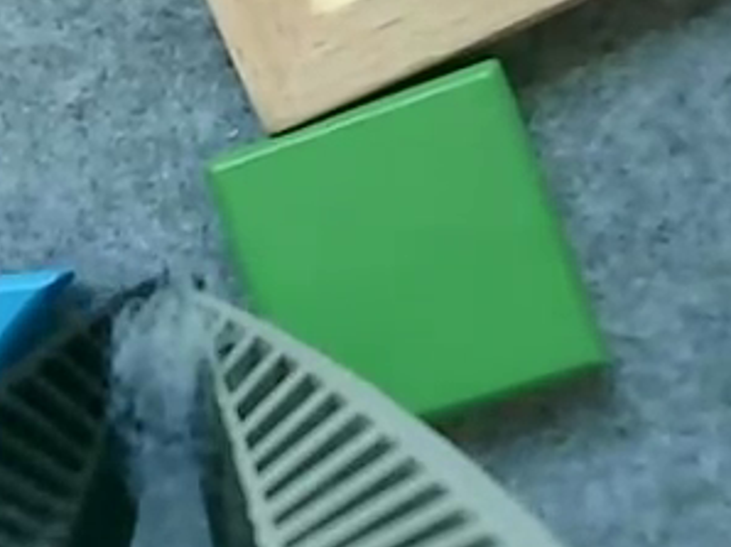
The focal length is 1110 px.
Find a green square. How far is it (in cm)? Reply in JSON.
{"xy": [393, 231], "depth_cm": 12.1}
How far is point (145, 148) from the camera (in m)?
0.135
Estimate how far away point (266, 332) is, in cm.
11.7
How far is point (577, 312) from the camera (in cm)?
11.7
